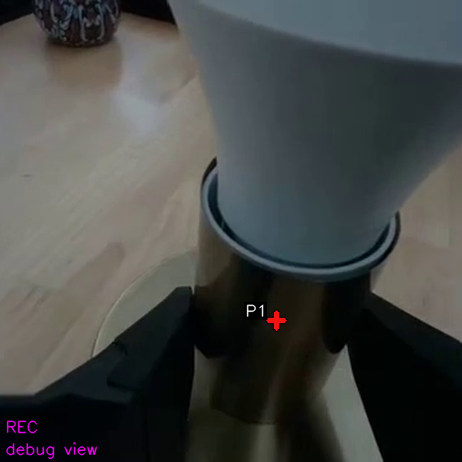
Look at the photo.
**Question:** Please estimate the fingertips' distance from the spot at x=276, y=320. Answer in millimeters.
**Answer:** 31 mm.

